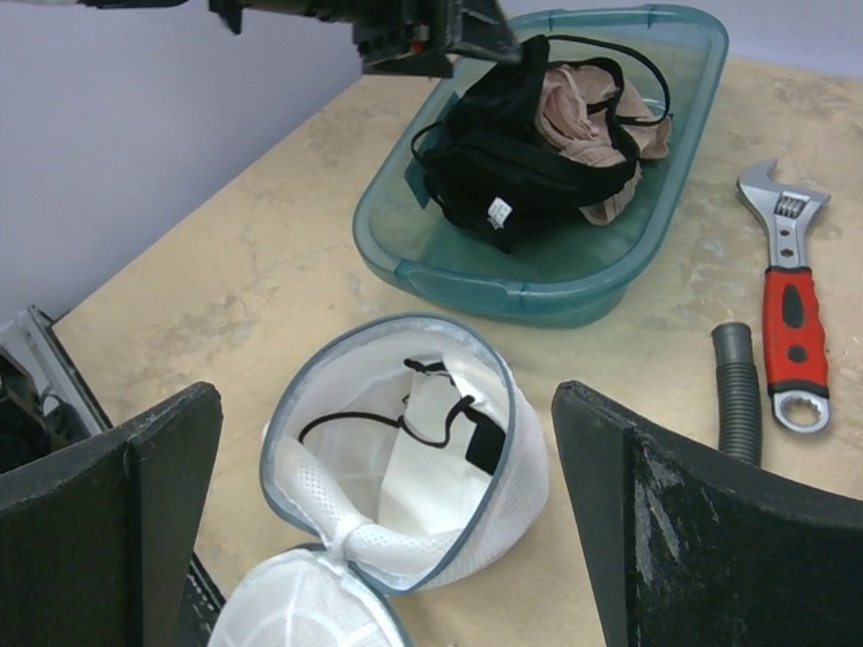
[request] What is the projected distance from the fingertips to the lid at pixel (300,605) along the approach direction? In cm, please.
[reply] 1.3
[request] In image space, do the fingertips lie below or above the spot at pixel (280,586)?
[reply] above
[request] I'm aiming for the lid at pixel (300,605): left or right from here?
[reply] left
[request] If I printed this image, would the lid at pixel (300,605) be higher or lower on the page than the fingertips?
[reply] lower
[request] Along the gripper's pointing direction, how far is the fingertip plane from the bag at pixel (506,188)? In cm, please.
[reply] 29.5
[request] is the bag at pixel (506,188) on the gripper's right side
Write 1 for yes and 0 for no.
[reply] 1
